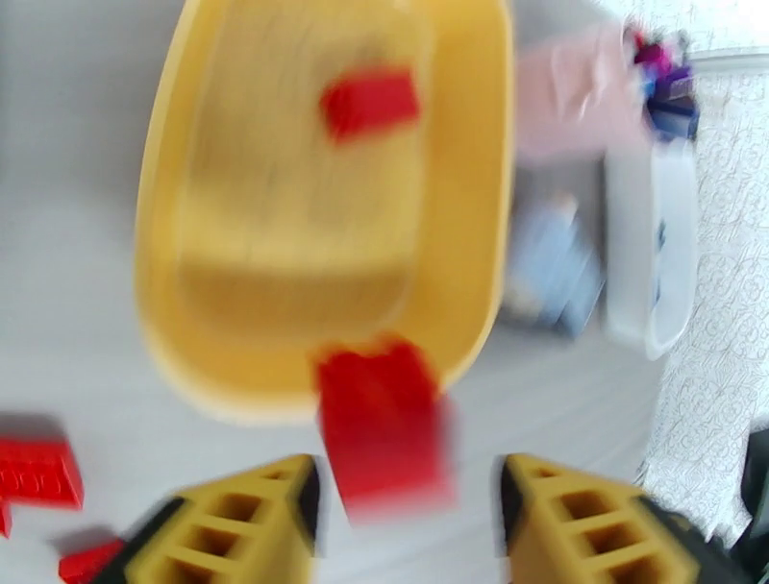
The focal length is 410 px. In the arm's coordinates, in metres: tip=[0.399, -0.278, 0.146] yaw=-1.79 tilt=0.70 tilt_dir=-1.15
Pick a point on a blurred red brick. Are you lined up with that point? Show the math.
Blurred red brick: at (384, 437)
Going straight down, the gripper lands at: (406, 482)
Gap right in the picture ~ -0.009 m
Gap up in the picture ~ 0.016 m
Picture right, in the arm's axes = (cos(yaw), sin(yaw)) = (cos(-1.79), sin(-1.79)) = (-0.217, -0.976)
Picture up, in the arm's axes = (-sin(yaw), cos(yaw)) = (0.976, -0.217)
Move = gap right * picture right + gap up * picture up = -0.009 * (-0.217, -0.976) + 0.016 * (0.976, -0.217) = (0.018, 0.005) m
New position = tip + move = (0.399, -0.278) + (0.018, 0.005) = (0.417, -0.273) m
Distance to move = sqrt(0.018**2 + 0.005**2) = 0.019 m
Lined up (within 0.02 m)? 0.019 < 0.02, so yes
